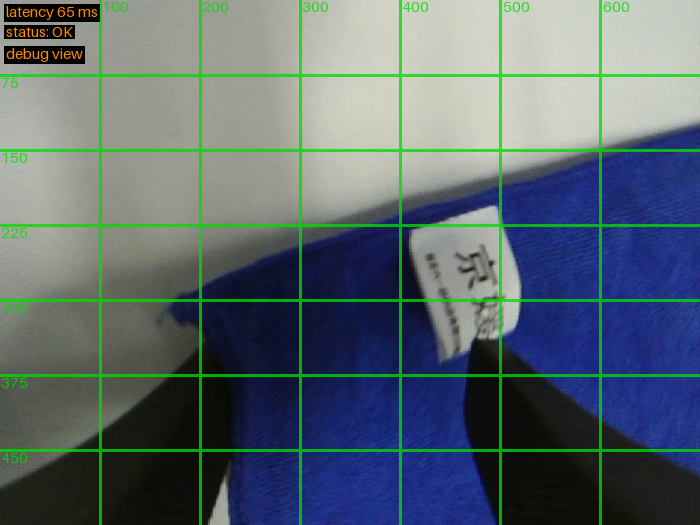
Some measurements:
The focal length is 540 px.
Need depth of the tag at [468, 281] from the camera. Approximately 0.127m
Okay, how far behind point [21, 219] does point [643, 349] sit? Approximately 0.058m
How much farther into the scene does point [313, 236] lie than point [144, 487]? Approximately 0.057m
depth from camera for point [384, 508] Approximately 0.139m
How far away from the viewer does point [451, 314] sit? Approximately 0.126m
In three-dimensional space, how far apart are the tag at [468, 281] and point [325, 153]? Approximately 0.045m
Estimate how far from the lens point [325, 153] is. Approximately 0.125m
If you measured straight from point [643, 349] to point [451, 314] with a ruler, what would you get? Approximately 0.076m
